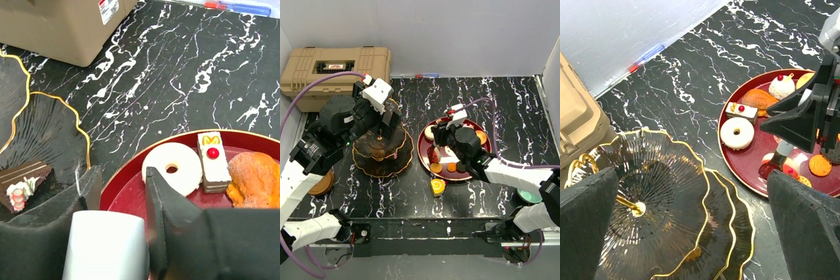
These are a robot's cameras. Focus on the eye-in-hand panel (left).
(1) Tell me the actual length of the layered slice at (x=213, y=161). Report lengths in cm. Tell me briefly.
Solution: Around 6.9 cm, longest side.
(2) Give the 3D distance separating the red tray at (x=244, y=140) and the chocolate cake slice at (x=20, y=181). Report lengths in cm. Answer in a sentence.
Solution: My estimate is 27.7 cm.
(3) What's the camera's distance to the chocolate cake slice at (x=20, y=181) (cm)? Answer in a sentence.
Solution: That's 30.5 cm.
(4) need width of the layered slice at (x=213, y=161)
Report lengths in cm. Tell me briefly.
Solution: Looks like 2.7 cm.
